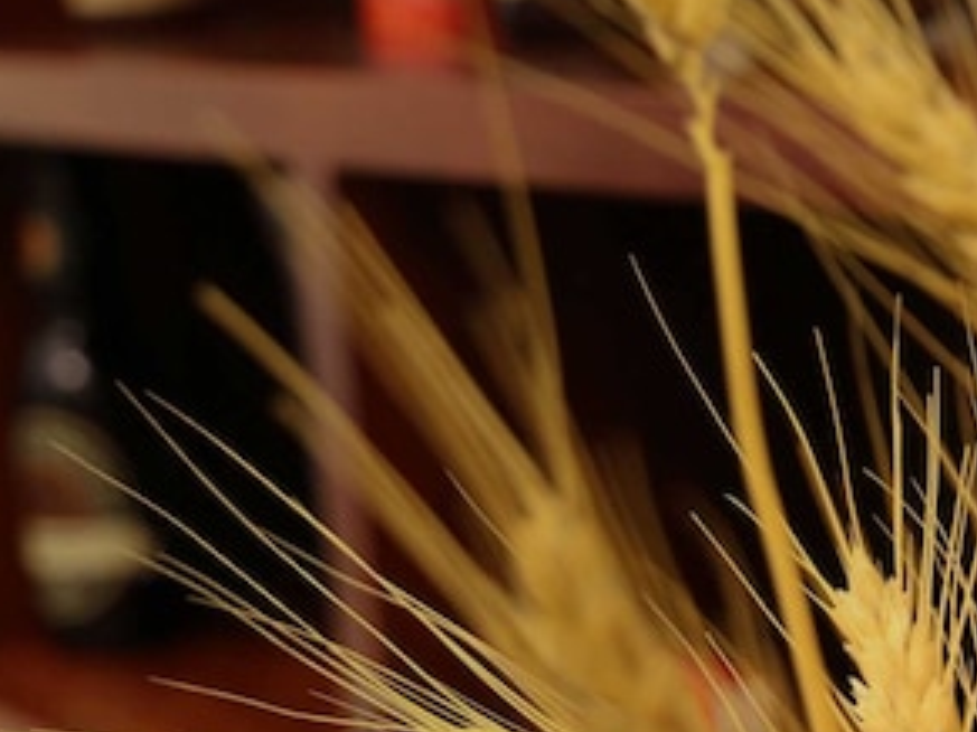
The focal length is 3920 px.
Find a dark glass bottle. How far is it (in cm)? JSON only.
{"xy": [78, 434], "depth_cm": 178.9}
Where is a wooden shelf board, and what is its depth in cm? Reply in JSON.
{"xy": [448, 119], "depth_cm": 138.7}
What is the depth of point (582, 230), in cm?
150.8
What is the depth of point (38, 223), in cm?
179.7
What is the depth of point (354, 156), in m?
1.428
